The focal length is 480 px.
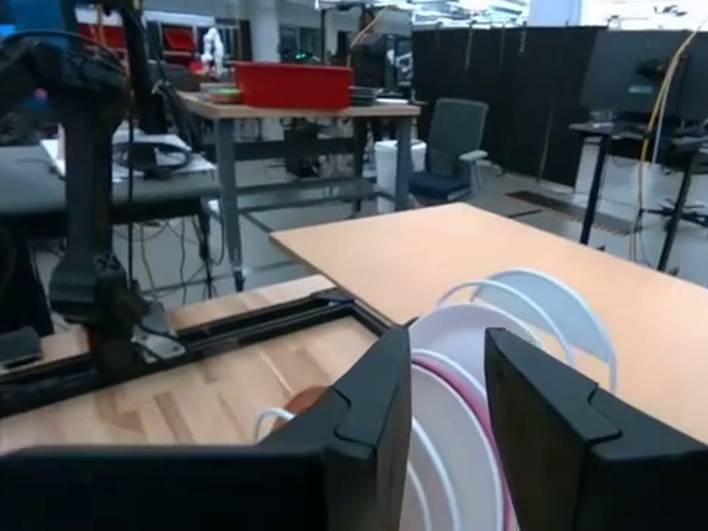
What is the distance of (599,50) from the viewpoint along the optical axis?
258.9 centimetres

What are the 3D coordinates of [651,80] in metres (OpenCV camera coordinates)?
(1.518, -0.949, 2.273)

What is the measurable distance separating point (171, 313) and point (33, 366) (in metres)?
0.215

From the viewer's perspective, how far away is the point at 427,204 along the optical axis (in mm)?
3415

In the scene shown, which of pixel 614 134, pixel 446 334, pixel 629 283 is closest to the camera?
pixel 446 334

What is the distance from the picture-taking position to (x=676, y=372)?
0.718 meters

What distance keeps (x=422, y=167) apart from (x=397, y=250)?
249.3 cm

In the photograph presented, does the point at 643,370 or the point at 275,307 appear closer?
the point at 643,370

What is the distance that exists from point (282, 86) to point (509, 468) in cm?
258.6

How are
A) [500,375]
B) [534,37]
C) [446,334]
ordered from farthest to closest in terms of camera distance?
[534,37] → [446,334] → [500,375]

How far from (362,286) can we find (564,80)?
462.9 cm

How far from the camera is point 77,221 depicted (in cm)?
62.5

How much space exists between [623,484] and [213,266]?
9.117ft

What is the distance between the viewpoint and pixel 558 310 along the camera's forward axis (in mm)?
452

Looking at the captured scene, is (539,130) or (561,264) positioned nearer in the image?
(561,264)

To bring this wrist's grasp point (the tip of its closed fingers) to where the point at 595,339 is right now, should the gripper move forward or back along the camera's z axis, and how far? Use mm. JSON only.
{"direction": "forward", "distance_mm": 330}

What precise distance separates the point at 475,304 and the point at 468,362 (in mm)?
57

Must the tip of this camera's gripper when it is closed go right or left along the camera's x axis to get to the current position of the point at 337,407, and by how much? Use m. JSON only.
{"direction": "left", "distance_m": 0.025}

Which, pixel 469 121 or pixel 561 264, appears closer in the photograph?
pixel 561 264

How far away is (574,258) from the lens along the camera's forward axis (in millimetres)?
1184

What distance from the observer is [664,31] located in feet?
7.331

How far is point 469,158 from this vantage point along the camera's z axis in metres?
3.293

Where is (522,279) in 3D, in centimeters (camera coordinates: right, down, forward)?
(17.6, 1.5, 47.8)

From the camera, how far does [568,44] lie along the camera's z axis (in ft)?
14.876

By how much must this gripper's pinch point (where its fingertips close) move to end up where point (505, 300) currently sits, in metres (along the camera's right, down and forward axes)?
(0.130, 0.016, 0.358)

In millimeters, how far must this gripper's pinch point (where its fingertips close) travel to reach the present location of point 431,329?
381

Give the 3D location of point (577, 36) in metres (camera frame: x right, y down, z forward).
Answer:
(2.199, -2.264, 4.463)
